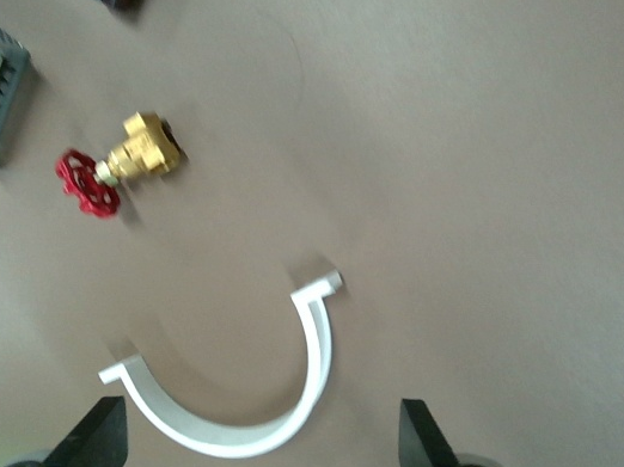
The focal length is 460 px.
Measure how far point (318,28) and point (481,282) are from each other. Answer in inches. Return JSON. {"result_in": 6.9}
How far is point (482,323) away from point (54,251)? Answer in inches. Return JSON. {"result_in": 12.7}
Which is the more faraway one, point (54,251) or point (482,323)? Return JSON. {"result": "point (54,251)"}
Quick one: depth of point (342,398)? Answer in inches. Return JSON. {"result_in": 12.0}
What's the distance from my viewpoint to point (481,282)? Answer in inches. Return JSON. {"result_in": 10.6}
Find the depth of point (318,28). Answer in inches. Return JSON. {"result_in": 10.8}
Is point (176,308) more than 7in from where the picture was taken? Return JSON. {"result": true}
